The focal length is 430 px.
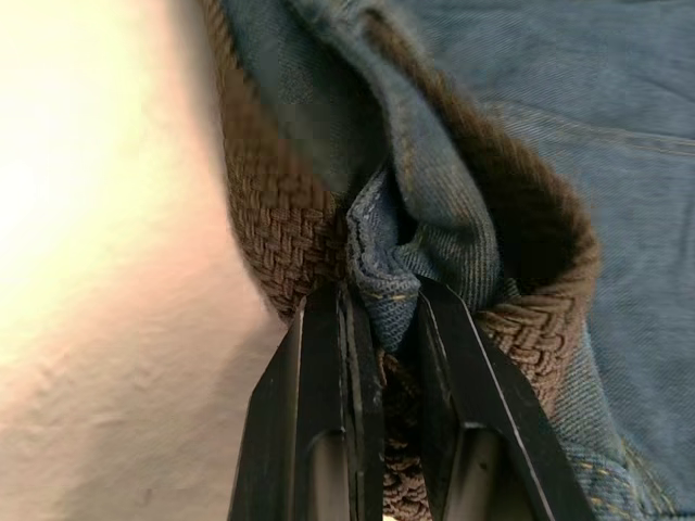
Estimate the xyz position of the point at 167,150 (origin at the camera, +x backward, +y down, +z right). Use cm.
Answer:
(-10.5, -2.7, -4.6)

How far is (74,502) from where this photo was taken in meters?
0.083

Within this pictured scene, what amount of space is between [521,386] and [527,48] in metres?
0.136

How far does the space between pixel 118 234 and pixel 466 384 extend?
8.3 cm

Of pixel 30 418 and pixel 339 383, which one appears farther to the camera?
pixel 30 418

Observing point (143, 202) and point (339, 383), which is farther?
point (143, 202)

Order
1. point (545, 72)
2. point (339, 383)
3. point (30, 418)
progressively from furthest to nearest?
point (545, 72), point (30, 418), point (339, 383)

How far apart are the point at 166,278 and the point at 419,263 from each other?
59mm

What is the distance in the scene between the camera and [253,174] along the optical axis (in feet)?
0.325

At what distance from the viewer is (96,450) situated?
0.086m

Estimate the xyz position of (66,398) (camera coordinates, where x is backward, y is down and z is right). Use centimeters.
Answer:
(-8.6, 3.0, -5.9)

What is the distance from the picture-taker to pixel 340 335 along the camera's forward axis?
0.070m

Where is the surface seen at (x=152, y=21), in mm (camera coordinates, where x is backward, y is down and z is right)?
(-114, -64, -54)

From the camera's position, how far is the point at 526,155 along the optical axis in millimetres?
94

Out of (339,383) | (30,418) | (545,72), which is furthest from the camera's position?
(545,72)

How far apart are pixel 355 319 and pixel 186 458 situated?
0.171ft

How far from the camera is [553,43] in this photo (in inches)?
6.18

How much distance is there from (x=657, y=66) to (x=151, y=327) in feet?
0.703

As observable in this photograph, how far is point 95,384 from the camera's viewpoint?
8.9 centimetres

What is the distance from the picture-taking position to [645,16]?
17.4 cm

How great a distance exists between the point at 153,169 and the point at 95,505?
0.244ft

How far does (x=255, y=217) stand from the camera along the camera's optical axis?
0.099 metres

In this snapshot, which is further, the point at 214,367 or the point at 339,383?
the point at 214,367
